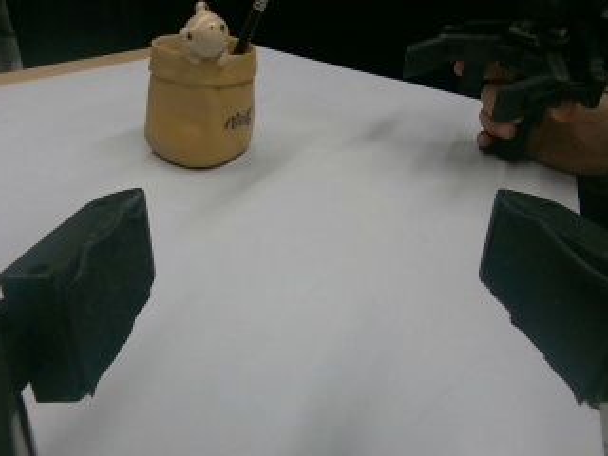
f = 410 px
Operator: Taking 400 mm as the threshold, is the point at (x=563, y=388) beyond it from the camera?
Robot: no
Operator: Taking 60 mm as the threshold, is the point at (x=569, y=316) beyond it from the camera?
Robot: yes
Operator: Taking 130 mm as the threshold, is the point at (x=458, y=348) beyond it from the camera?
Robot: yes
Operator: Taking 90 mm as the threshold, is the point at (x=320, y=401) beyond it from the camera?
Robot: yes
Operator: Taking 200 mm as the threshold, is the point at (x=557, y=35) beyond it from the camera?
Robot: yes
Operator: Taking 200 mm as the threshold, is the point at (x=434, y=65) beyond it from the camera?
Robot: yes
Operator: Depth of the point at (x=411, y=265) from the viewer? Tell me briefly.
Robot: 238 mm from the camera.
